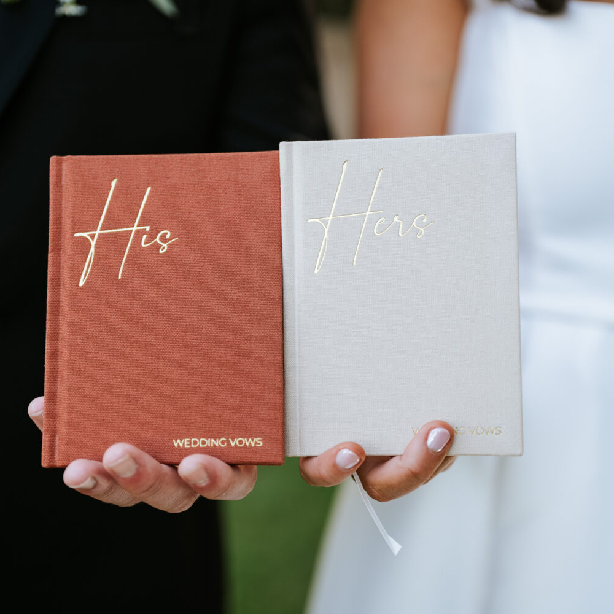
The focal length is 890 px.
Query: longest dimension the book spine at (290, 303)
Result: I make the book spine at (290, 303) about 13.5 centimetres.
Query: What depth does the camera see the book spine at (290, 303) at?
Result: Maybe 38.7 centimetres.
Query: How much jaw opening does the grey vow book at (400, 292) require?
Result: 10.0 centimetres, roughly.
